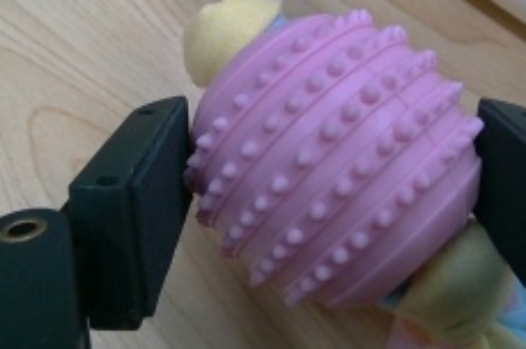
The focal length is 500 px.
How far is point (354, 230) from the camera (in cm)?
7.7
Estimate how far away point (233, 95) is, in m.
0.086
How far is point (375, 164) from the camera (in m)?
0.076
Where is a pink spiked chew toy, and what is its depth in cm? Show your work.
Location: (334, 171)
Edges: (239, 56), (426, 258)
Size in pixels = sqrt((426 - 239)^2 + (258 - 56)^2) = 275 px
True size: about 4.6 cm
Depth = focal length * true size / size in pixels = 500 * 4.6 / 275 = 8.4 cm
